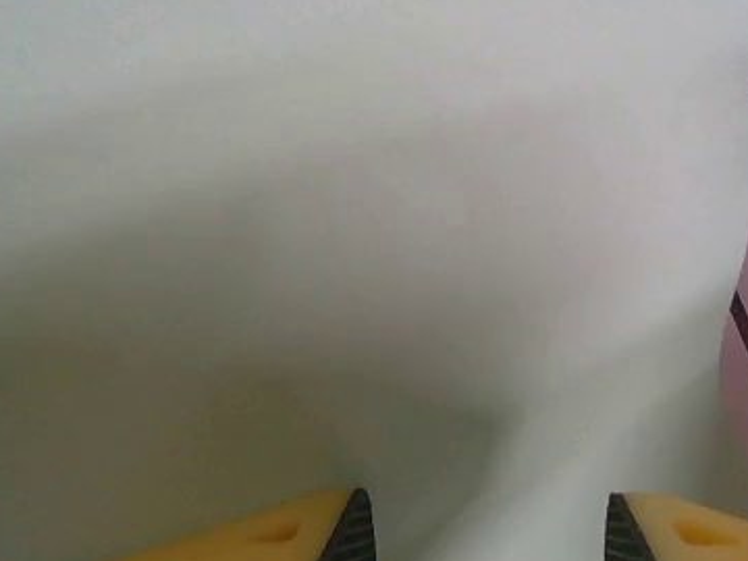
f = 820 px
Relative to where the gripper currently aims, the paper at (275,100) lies 2.6 cm to the left and 4.2 cm up.
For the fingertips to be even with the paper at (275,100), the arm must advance 2.7 cm.
